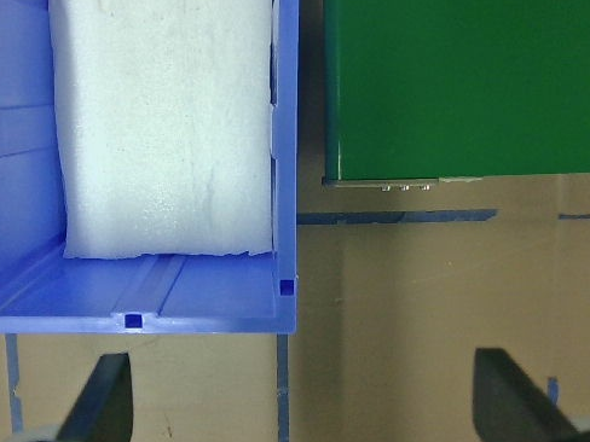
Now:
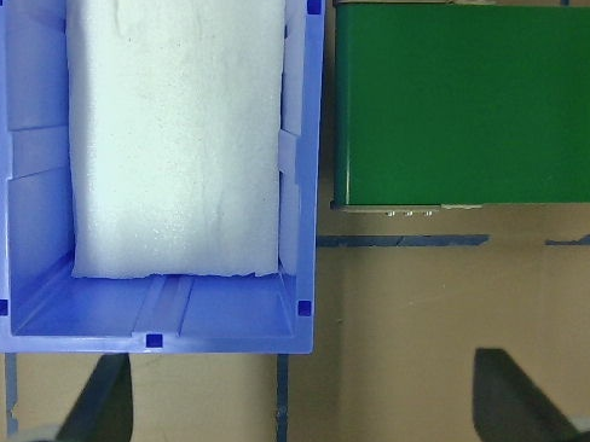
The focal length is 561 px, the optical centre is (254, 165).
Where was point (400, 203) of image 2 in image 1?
[394, 177]
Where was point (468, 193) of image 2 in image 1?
[467, 166]
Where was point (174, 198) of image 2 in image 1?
[163, 177]
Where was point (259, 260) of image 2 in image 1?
[251, 238]
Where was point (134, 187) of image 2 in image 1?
[122, 166]
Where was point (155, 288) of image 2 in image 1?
[144, 268]
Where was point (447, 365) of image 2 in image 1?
[455, 345]
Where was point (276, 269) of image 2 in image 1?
[270, 248]
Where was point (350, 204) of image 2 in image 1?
[341, 180]
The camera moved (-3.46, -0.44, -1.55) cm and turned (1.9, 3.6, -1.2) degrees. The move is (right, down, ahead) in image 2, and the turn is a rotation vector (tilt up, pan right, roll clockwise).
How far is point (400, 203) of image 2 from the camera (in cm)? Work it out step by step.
Match in image 1: (394, 177)
Lens distortion: small
Without the rotation = (394, 177) rotated by (-1.9, -3.6, 1.2) degrees = (357, 198)
Shift in x = 357 − 400 = -43 px
Pixels from centre = 357 − 254 = 103 px
Depth = (focal length × move right − pixels from centre × move ahead) ÷ shift = (561 × (-3.46) − 103 × (-1.55)) ÷ (-43) = (-1941.06 − (-159.65)) ÷ (-43) = -1781.41 ÷ (-43) = 41.4 cm
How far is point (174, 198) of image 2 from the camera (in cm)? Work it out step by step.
Match in image 1: (163, 177)
Lens distortion: small
Without the rotation = (163, 177) rotated by (-1.9, -3.6, 1.2) degrees = (126, 194)
Shift in x = 126 − 174 = -48 px
Pixels from centre = 126 − 254 = -128 px
Depth = (focal length × move right − pixels from centre × move ahead) ÷ shift = (561 × (-3.46) − (-128) × (-1.55)) ÷ (-48) = (-1941.06 − 198.4) ÷ (-48) = -2139.46 ÷ (-48) = 44.6 cm
